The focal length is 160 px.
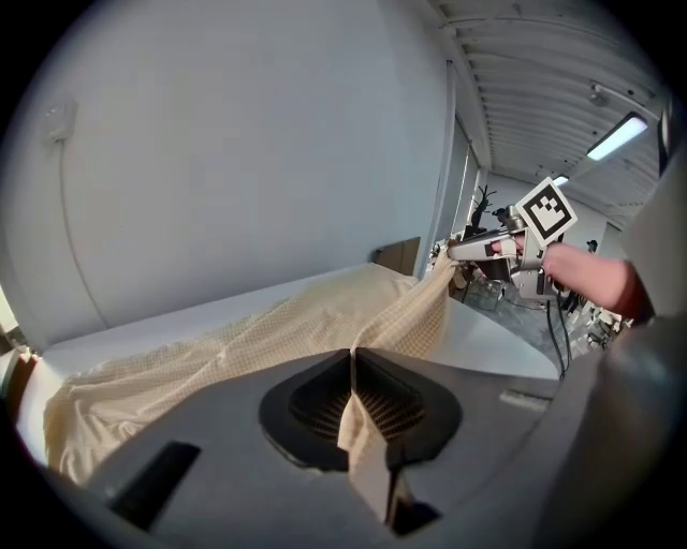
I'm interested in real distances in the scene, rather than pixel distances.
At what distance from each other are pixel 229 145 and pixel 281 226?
10.47 inches

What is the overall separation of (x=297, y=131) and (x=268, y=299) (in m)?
0.476

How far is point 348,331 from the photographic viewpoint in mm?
282

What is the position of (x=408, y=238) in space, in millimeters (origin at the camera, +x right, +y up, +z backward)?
(432, 243, -1094)

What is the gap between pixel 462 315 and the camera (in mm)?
322

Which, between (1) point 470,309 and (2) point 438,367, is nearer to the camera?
(2) point 438,367

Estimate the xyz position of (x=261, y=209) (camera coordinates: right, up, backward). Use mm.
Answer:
(-239, 177, -405)

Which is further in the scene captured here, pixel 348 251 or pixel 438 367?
pixel 348 251

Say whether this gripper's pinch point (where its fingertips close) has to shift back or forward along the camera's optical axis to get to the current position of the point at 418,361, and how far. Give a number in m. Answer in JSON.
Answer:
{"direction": "back", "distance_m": 0.028}

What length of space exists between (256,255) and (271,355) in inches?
12.72

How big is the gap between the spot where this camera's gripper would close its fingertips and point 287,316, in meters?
0.228

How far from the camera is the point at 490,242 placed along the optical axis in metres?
0.187

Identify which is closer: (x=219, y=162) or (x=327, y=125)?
(x=219, y=162)

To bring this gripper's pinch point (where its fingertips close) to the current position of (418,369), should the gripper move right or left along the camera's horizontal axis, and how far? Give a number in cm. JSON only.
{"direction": "right", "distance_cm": 2.8}

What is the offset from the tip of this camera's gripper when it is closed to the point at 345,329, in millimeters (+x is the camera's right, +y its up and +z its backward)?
(-12, -50, -176)

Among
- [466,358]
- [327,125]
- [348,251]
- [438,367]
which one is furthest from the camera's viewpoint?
[348,251]

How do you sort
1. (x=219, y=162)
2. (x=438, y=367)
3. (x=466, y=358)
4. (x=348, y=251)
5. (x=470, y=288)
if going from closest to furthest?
(x=438, y=367), (x=466, y=358), (x=219, y=162), (x=348, y=251), (x=470, y=288)

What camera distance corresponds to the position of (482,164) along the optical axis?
9.264 ft

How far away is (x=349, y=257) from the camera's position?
0.741 metres

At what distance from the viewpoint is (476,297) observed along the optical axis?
2.323m

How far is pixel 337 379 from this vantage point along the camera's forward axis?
89mm

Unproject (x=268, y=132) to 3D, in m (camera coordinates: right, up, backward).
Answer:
(-0.207, 0.373, -0.324)

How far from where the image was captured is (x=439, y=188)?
1.193m

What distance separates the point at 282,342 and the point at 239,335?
77 mm

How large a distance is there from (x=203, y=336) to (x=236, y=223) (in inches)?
11.38

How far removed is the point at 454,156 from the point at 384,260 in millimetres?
2083

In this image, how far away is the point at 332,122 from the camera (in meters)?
0.422
